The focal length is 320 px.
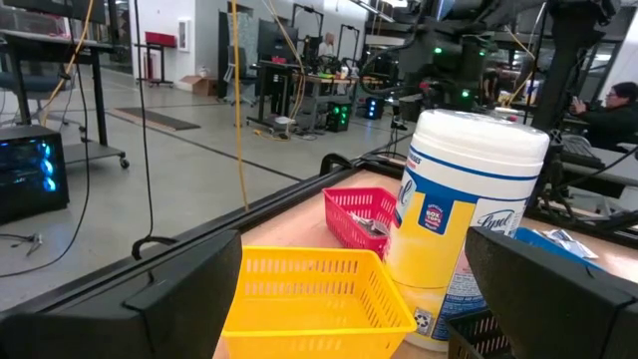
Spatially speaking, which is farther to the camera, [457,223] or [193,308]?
[457,223]

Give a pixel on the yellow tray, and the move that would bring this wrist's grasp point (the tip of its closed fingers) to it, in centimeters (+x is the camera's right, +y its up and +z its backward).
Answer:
[310, 290], offset (-2.2, -9.6, -23.6)

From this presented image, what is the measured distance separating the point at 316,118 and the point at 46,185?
2811 millimetres

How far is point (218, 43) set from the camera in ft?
14.943

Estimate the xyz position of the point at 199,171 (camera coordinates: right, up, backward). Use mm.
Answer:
(-902, 89, -2383)

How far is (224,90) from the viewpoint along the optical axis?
15.387ft

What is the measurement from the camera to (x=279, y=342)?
0.779 feet

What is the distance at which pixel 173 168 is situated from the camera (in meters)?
2.380

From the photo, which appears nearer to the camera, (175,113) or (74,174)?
(74,174)

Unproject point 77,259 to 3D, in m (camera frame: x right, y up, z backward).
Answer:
(-1.067, -0.335, -1.392)

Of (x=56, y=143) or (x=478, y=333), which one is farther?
(x=56, y=143)

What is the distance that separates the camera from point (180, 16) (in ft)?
14.498

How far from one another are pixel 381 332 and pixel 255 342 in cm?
9.6

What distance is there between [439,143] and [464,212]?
5.9cm

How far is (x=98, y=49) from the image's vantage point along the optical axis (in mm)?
2010

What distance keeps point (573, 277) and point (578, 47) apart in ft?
2.227

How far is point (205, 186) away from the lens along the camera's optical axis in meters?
2.140

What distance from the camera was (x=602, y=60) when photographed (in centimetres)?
276.3
